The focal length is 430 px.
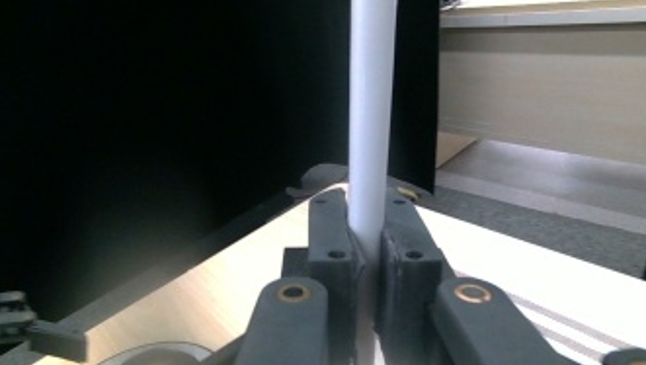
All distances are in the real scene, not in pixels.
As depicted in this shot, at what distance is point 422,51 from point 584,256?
844 millimetres

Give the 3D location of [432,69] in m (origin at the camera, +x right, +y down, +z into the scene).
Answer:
(0.346, -0.358, 1.359)

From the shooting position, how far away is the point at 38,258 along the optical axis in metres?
1.170

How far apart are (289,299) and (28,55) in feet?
4.144

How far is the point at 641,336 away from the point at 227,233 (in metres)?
1.393

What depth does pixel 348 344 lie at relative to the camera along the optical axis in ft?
0.270

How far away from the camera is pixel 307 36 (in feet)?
5.291

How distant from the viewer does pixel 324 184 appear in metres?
1.880

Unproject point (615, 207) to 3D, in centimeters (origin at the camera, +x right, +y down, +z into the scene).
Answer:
(108.4, 9.5, 156.6)

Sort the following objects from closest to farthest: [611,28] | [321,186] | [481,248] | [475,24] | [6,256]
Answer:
[481,248]
[6,256]
[611,28]
[475,24]
[321,186]

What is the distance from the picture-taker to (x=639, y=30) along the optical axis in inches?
47.11

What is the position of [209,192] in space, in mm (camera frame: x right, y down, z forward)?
(-404, 36, 1510)

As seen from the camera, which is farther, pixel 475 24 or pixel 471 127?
pixel 471 127

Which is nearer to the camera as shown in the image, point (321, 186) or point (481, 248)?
point (481, 248)

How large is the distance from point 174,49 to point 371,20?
4.413 feet

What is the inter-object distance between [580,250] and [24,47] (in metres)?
1.718

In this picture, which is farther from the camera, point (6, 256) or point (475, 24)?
point (475, 24)

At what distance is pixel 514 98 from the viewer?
154.5 centimetres

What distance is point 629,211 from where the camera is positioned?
153.7 centimetres

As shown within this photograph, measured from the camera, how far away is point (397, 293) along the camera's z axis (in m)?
0.078

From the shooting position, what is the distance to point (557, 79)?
141.0 cm

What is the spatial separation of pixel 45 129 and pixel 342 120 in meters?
1.083

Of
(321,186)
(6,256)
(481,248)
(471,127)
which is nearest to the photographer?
(481,248)
